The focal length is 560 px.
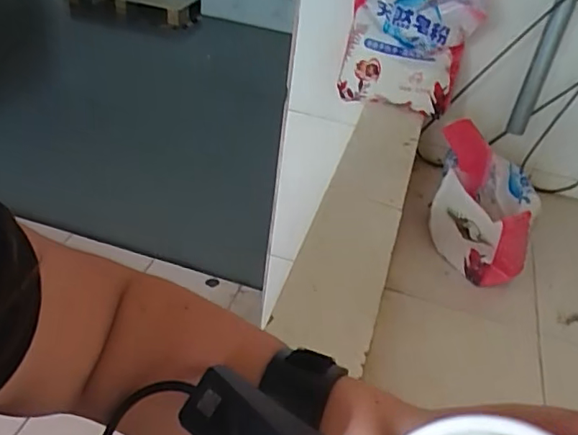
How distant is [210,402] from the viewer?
25.5 centimetres

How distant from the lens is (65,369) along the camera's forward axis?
11.74 inches

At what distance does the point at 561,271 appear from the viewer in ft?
2.825

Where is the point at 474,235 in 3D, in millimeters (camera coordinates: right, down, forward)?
(272, 27, 824)

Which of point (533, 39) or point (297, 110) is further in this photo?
point (297, 110)

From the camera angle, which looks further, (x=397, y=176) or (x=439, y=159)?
(x=439, y=159)

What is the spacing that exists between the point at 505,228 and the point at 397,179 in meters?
0.167

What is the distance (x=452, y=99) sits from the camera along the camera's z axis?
1034 mm

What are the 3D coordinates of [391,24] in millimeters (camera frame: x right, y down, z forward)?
(172, -323, 943)

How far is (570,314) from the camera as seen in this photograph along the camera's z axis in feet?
2.723

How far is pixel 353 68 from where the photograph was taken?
0.975 metres

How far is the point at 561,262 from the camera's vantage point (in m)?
0.875

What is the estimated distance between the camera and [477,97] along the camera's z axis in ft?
3.360

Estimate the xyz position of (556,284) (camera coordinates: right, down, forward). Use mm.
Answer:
(402, 101, 845)

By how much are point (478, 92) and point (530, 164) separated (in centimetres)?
18.6

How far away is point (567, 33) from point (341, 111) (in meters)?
0.405

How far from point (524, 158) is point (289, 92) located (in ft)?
1.544

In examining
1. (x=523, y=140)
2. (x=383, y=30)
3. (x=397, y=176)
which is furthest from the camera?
(x=523, y=140)

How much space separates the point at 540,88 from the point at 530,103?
0.105ft

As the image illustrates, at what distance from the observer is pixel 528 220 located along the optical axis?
822mm

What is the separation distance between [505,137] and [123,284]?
36.26 inches

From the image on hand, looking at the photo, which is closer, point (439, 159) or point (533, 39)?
point (533, 39)

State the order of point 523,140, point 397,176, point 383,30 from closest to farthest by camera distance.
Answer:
1. point 397,176
2. point 383,30
3. point 523,140
